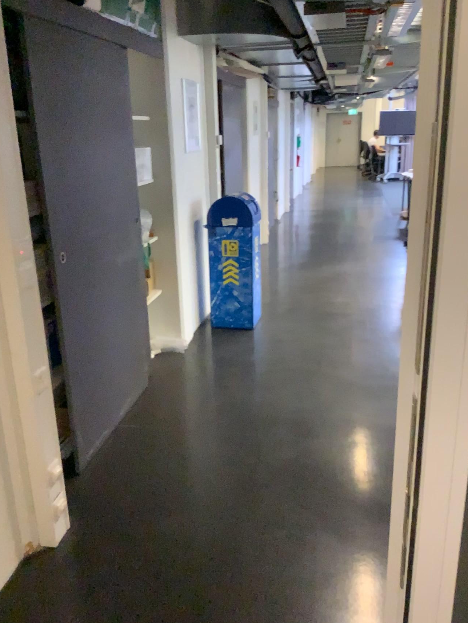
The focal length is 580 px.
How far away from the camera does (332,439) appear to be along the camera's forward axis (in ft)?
9.98

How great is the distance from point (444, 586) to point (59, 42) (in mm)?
2483

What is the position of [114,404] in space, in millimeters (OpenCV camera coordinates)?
(-657, 509, 3183)

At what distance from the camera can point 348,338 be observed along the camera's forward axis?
4.48 m

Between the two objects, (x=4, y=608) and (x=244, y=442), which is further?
(x=244, y=442)

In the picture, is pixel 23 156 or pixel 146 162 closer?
pixel 23 156

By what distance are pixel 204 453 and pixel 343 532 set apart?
855mm

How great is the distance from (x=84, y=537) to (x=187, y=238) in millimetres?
2703

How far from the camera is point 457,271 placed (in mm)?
708

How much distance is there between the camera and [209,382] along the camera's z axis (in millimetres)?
3798

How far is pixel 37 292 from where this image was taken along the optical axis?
215cm

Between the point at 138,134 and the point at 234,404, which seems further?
the point at 138,134

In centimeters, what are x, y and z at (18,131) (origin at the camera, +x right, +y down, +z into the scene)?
(-72, -60, 195)

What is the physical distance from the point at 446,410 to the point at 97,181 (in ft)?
8.07

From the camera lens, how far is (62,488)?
2.33 m

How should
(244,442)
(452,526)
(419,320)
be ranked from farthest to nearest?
(244,442), (452,526), (419,320)

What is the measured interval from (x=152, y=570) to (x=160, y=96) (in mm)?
2975

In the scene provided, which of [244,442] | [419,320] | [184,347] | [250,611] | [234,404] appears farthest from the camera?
[184,347]

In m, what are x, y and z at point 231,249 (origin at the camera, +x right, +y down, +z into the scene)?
(-0.02, -0.49, 4.61)

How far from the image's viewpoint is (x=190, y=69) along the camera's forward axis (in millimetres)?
4411

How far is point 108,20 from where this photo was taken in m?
2.73

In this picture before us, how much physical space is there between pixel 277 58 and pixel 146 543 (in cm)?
400

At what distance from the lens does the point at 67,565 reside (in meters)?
2.19
